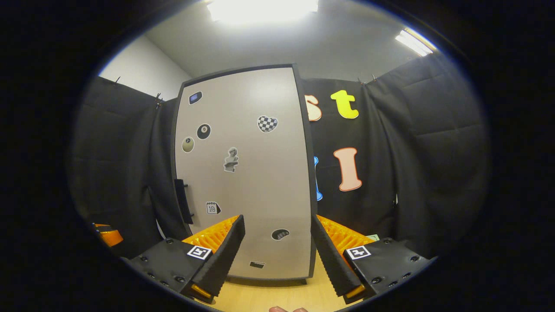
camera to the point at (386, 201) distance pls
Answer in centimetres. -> The depth is 70.5 cm.
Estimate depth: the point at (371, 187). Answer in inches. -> About 30.0 in.
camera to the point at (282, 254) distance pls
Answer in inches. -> I'd estimate 11.7 in.
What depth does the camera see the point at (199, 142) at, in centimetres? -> That's 31.7 cm.
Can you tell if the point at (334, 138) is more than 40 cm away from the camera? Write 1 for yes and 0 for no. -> 1
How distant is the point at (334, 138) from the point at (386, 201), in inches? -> Straight line: 25.3 in.
